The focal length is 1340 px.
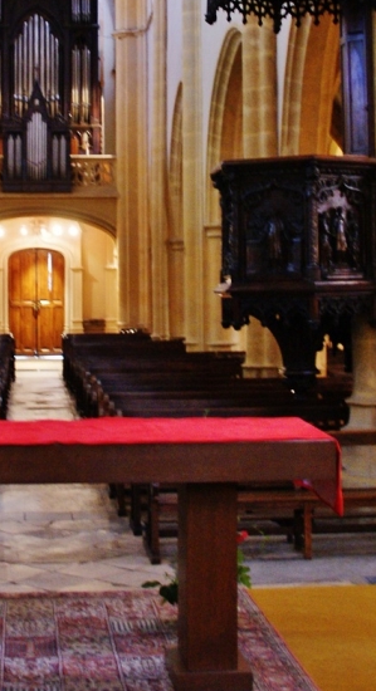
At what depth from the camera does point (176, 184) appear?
26.1 m

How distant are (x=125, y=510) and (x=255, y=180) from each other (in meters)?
2.78

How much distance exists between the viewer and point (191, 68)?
20.1 metres

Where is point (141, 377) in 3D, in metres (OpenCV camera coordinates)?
(-0.45, 0.30, 12.94)

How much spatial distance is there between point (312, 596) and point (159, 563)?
1832mm

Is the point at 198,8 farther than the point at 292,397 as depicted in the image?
Yes

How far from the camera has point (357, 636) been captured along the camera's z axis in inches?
227

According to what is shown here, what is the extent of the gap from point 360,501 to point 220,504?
327 centimetres

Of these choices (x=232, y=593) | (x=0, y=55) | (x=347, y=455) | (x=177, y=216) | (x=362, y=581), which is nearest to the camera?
(x=232, y=593)

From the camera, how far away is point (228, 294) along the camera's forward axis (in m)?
10.1

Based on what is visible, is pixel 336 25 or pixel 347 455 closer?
pixel 347 455

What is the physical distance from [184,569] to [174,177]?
70.3 feet

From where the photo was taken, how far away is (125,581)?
7.74m

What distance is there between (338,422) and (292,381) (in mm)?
640

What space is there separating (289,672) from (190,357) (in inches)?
426

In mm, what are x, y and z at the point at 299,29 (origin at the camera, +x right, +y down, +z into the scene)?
(1116, -3125, 13024)

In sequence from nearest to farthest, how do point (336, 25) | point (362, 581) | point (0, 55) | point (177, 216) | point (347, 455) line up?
point (362, 581)
point (347, 455)
point (336, 25)
point (177, 216)
point (0, 55)

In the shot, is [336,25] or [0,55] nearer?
[336,25]

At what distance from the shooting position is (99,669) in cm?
533

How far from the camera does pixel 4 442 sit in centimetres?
496

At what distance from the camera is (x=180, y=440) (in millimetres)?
5048

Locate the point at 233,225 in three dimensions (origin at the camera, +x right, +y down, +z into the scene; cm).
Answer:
(33, -87, 964)

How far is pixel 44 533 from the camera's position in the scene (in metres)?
9.58
